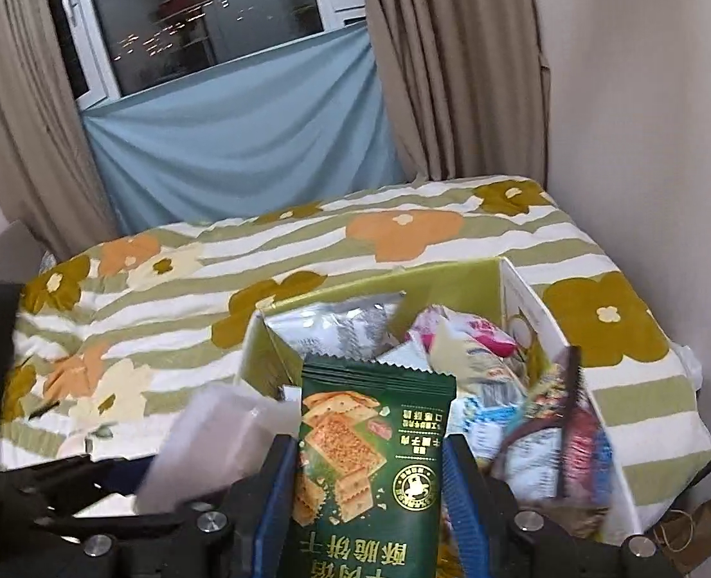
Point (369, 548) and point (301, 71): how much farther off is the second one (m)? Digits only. 1.18
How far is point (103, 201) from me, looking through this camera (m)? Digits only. 1.37
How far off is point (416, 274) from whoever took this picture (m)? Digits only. 0.37
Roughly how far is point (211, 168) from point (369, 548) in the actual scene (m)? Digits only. 1.57
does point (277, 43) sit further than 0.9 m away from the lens Yes
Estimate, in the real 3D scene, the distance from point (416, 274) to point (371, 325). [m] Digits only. 0.09
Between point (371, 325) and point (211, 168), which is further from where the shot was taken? point (211, 168)
